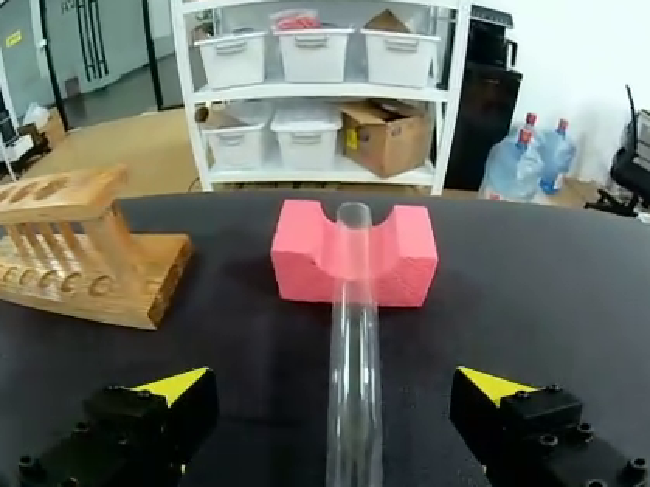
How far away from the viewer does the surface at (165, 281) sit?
0.6 feet
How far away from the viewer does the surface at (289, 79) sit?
4.0 feet
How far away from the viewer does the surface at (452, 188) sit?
5.5 feet
